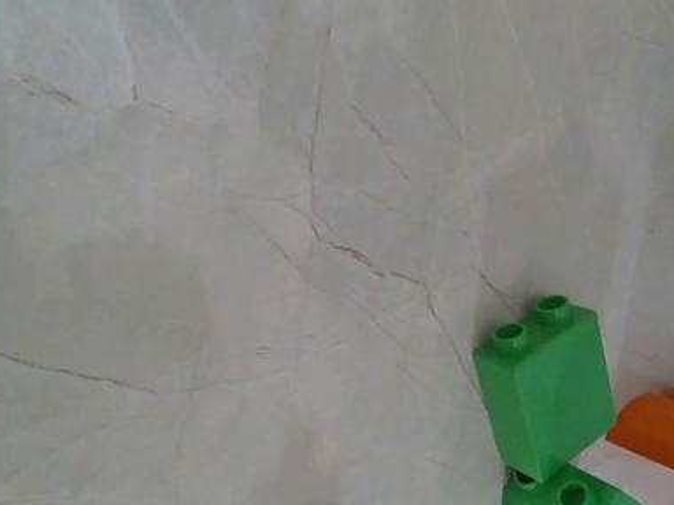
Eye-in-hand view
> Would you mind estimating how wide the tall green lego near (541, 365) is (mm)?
34 millimeters
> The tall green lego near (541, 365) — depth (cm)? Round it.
18 centimeters
